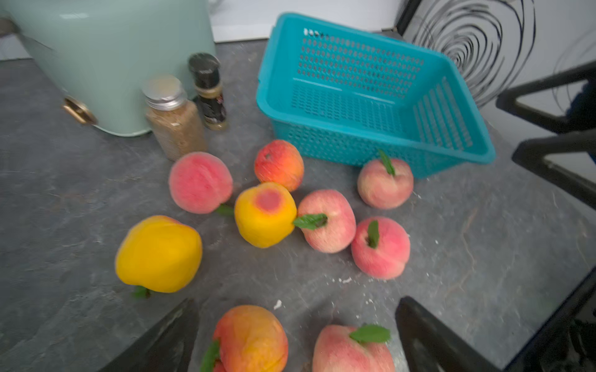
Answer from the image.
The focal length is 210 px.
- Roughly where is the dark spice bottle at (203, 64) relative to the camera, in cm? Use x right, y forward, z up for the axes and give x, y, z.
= (-12.3, 27.8, 15.6)
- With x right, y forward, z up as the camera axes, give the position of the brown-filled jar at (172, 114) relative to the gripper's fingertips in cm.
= (-14.7, 15.3, 13.3)
